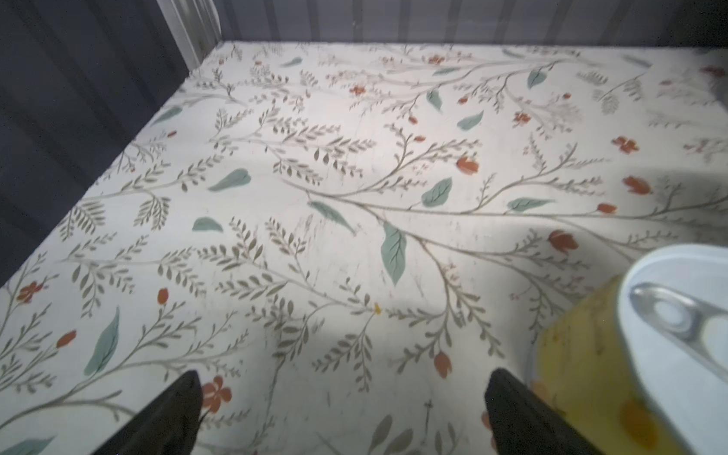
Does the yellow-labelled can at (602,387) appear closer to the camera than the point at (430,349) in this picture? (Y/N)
Y
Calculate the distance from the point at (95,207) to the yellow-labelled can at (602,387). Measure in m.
0.294 m
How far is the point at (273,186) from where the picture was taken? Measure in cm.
20.8 cm
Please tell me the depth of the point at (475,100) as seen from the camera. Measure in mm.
260 mm
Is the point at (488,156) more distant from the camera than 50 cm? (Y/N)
N
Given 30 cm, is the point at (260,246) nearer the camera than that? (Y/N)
Y
